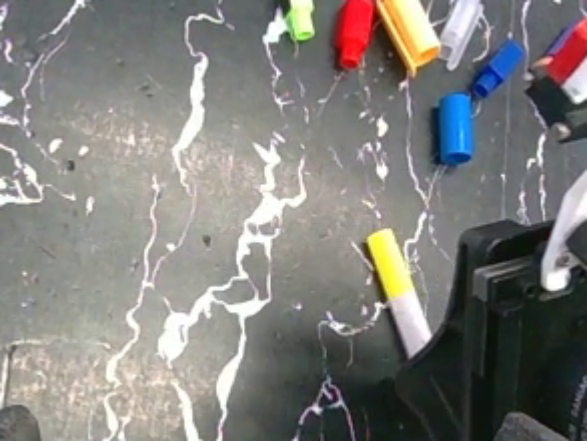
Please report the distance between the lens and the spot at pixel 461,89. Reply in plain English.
Estimated at 450 millimeters.
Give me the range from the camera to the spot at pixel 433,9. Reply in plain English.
Close to 460 millimeters.
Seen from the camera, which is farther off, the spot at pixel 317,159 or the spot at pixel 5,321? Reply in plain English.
The spot at pixel 317,159, I'd say.
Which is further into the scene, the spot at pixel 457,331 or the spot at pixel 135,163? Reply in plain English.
The spot at pixel 135,163 is further.
